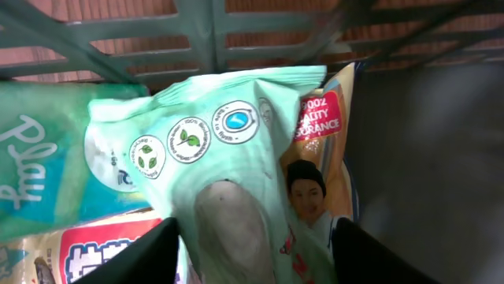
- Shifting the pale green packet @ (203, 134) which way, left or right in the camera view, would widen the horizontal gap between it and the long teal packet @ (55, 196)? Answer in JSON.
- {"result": "right"}
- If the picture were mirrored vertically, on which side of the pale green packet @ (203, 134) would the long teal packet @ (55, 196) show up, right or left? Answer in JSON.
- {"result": "left"}
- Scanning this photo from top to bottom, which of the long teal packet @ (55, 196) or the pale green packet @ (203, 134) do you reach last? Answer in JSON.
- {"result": "the long teal packet"}
